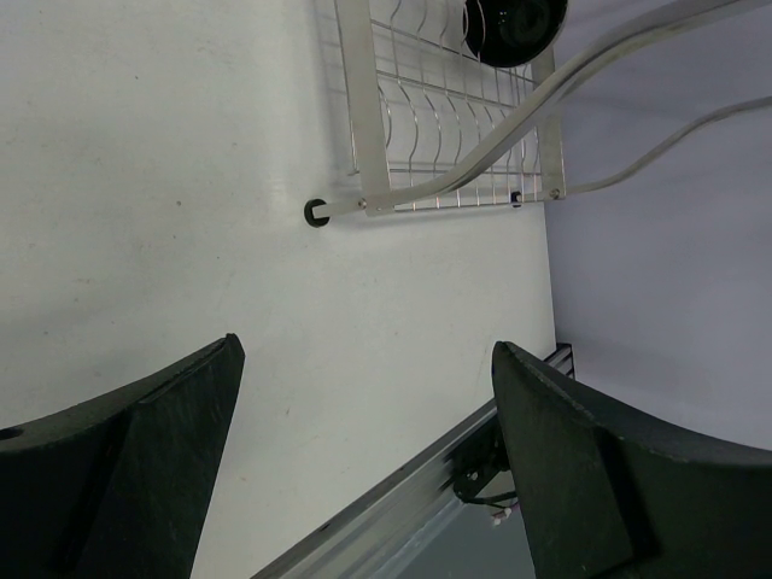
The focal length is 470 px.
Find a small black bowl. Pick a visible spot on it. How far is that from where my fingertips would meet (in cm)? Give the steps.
Where the fingertips would meet: at (365, 348), depth ≈ 14.9 cm
Small black bowl: at (508, 30), depth ≈ 51.6 cm
Ahead = object depth - fingertip depth = 51.6 - 14.9 = 36.7 cm
Right of the fingertips ≈ 14.3 cm
Down from the fingertips ≈ -30.6 cm
Straight-line distance = sqrt(ahead^2 + right^2 + down^2) = sqrt(36.7^2 + 14.3^2 + (-30.6)^2) = 49.9 cm
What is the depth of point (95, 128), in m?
0.277
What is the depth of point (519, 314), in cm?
69.6
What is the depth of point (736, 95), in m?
0.615
